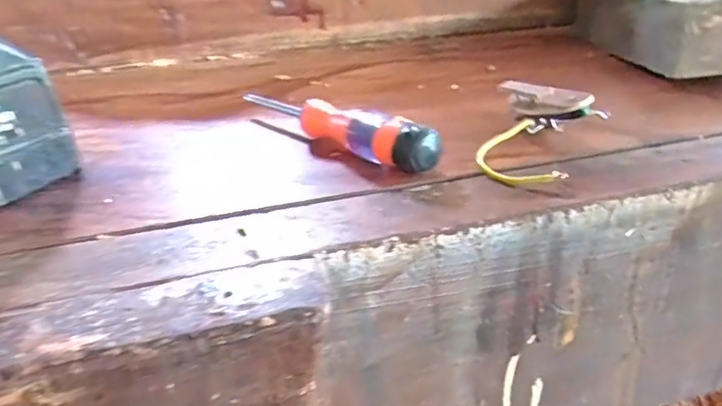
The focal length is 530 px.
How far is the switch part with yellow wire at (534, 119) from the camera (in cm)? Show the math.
Opposite edges: (475, 161), (609, 113)
Actual size across the line of sight: about 9.0 cm
Apparent size = sqrt((609 - 475)^2 + (161 - 113)^2) = 142 px
Distance = focal length * actual size / apparent size = 530 * 9.0 / 142 = 33.6 cm
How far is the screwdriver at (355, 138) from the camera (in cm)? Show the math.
Opposite edges: (242, 96), (442, 153)
Actual size across the line of sight: about 13.7 cm
Apparent size = sqrt((442 - 242)^2 + (153 - 96)^2) = 208 px
Distance = focal length * actual size / apparent size = 530 * 13.7 / 208 = 34.9 cm
